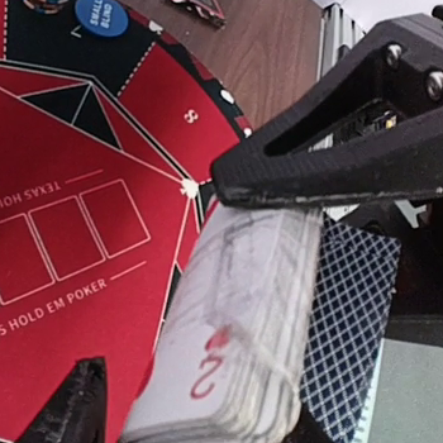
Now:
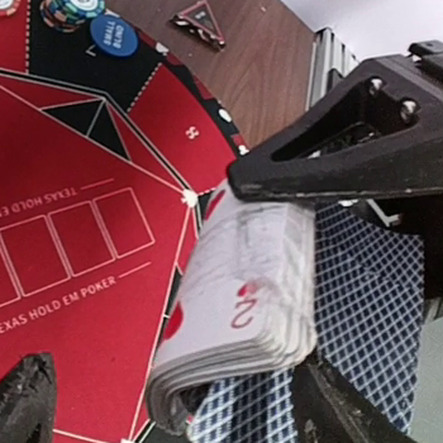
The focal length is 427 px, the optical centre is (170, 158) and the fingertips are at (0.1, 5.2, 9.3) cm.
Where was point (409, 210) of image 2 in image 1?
[440, 210]
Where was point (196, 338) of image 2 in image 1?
[157, 406]
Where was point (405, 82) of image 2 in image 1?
[431, 48]
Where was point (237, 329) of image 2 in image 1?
[195, 400]
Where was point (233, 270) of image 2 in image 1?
[207, 311]
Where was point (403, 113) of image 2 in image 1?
[430, 87]
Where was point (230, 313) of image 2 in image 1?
[193, 375]
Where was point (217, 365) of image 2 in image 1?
[177, 442]
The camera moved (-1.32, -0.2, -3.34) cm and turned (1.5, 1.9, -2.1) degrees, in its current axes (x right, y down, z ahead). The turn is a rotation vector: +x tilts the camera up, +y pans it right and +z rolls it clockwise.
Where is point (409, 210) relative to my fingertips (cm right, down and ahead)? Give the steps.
Match in image 1: (440, 210)
Lens distortion: too large to triangulate
Depth: about 15.1 cm
Right of the camera: about 9.5 cm
Down from the camera: about 2.1 cm
Offset = (right, down, depth) - fingertips = (9.5, 2.1, 15.1) - (0.1, 5.2, 9.3) = (9.4, -3.1, 5.8) cm
Between the fingers? no
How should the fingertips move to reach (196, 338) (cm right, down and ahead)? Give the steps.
Match in image 1: (157, 406)
Lens distortion: too large to triangulate
Depth: about 9.0 cm
Right of the camera: about 0.6 cm
Down from the camera: about 4.0 cm
Offset = (right, down, depth) - fingertips = (0.6, 4.0, 9.0) - (0.1, 5.2, 9.3) = (0.5, -1.2, -0.3) cm
Between the fingers? maybe
